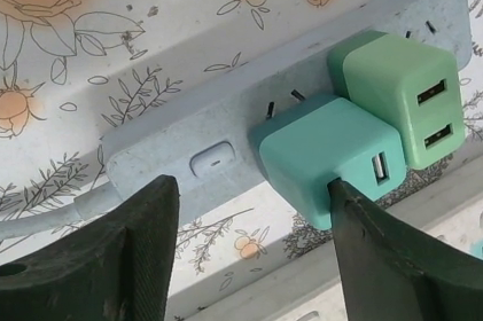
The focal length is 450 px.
Along the gripper's pointing direction, how far is the fingertip plane from the green plug near (396, 94)?
A: 3 millimetres B: 12 millimetres C: 23 millimetres D: 6 millimetres
C
Give the straight-line distance between the grey strip and the tool tip.
A: 37 millimetres B: 20 millimetres
A
how much to nudge the hand left or right for the green plug near (396, 94)
A: right by 47 millimetres B: left by 47 millimetres
A
What's the approach distance from the fingertips to the teal plug near (328, 157)?
6 millimetres
By how much, and which way, is the teal plug near (328, 157) off to the side of the gripper?
A: right by 24 millimetres B: left by 24 millimetres
A
